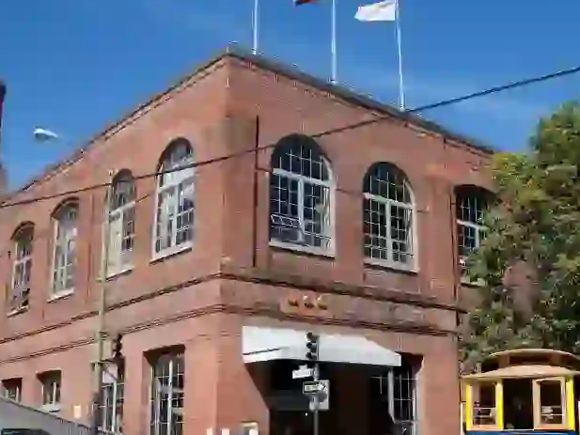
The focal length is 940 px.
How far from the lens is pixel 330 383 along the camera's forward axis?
2861cm

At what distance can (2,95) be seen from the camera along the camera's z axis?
2692 inches

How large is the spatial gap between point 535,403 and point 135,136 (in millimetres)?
20292

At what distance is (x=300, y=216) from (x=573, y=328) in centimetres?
896

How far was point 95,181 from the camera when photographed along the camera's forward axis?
35447 millimetres

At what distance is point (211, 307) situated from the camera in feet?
87.7

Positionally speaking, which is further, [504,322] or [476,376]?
[504,322]

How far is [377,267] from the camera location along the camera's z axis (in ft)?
102

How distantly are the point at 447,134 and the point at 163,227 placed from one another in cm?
1126

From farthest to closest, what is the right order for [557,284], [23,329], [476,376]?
[23,329] → [557,284] → [476,376]

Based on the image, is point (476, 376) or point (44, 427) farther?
point (44, 427)

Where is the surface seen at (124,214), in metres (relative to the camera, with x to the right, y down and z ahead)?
(-5.67, -0.09, 33.37)

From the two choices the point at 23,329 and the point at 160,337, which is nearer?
the point at 160,337

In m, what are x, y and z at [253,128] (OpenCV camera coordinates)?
(-1.07, -2.66, 28.40)

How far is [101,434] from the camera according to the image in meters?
27.3

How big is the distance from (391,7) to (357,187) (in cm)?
590

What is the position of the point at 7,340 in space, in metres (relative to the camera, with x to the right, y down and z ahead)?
(-11.67, 5.14, 40.66)

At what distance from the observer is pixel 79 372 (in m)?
33.8

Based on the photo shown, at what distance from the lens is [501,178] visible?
103ft

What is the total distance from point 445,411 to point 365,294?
5.09 metres

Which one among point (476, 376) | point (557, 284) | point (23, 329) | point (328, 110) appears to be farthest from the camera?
point (23, 329)

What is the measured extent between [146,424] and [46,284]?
11.0 m

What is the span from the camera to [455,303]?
108ft
